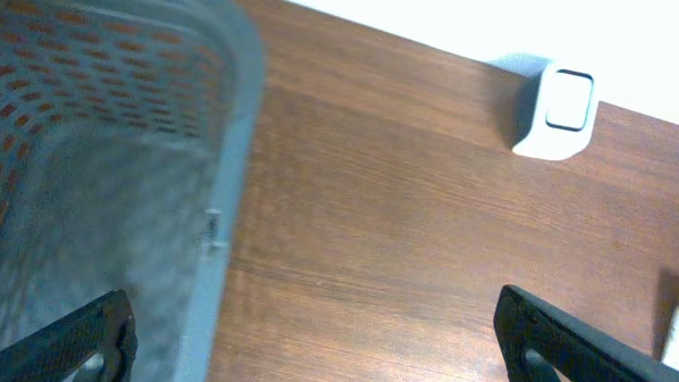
**Would the grey basket at [107, 65] remain out ahead of the end effector after it moves 0.1m forward?**
yep

**Which way should you move, and how far in each direction, so you point directly at the grey basket at [107, 65] (m)? Leave out the unit. Use signs: + is left and down.**
[+0.190, -0.018]

